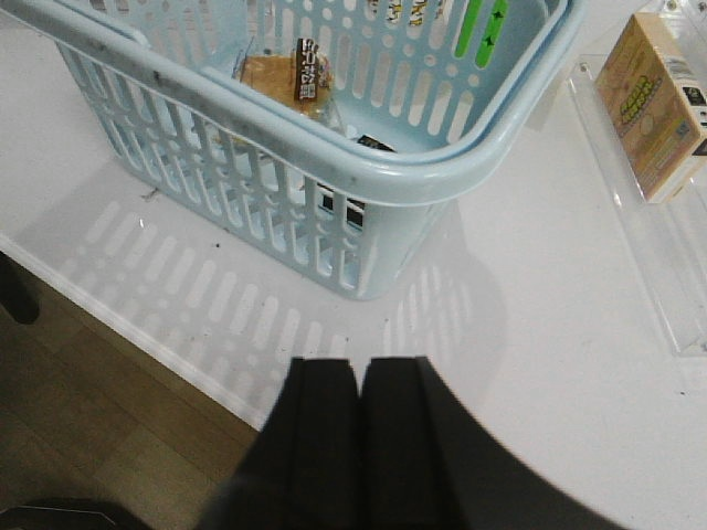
- Is the spot at <454, 343> nearer than 200 mm to the camera or not?
- no
- Checking: how far is the spot at <454, 343> from the spot at <412, 72>? A rough figure will do. Use a full sentence.
- The distance from the spot at <454, 343> to the spot at <412, 72> is 216 mm.
- Guess how far the spot at <206, 73> is from the lens. A rough figure will do. Use a full sentence.
- The spot at <206, 73> lies at roughly 256 mm from the camera.
- What's the camera's distance to the spot at <478, 170>? A rough figure will do. Use a full sentence.
- Looking through the camera, the spot at <478, 170> is about 247 mm away.
- Figure out whether the spot at <412, 72> or the spot at <198, 454> is nearer the camera. Use a full sentence.
- Of the spot at <198, 454> and the spot at <412, 72>, the one in front from the camera's view is the spot at <412, 72>.
- Find the distance between the spot at <246, 181> and the camera. A rough figure will do. Use a full sentence.
- The camera sees the spot at <246, 181> at a depth of 337 mm.
